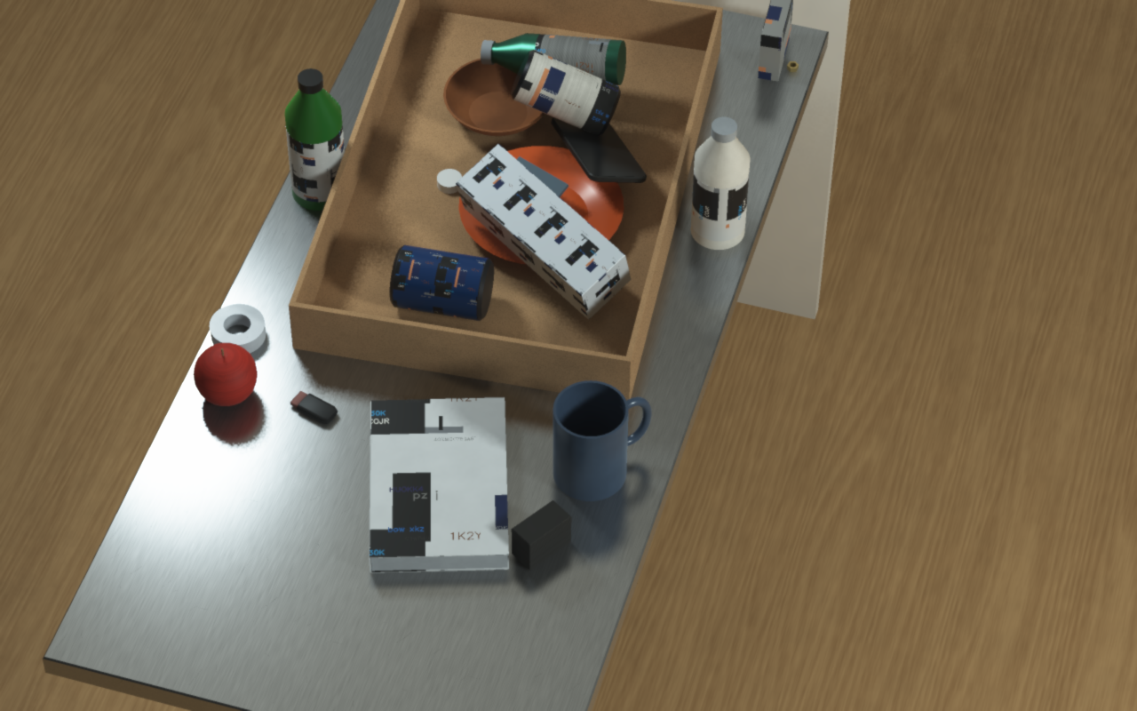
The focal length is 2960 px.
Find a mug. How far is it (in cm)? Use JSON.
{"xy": [593, 439], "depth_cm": 322.7}
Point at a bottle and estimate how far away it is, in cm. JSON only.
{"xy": [314, 140], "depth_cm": 350.9}
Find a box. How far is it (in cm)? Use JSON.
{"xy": [775, 39], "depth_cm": 369.7}
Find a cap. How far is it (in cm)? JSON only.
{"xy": [448, 180], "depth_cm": 361.2}
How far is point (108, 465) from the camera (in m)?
4.139
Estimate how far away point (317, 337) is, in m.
3.430
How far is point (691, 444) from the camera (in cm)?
416.9
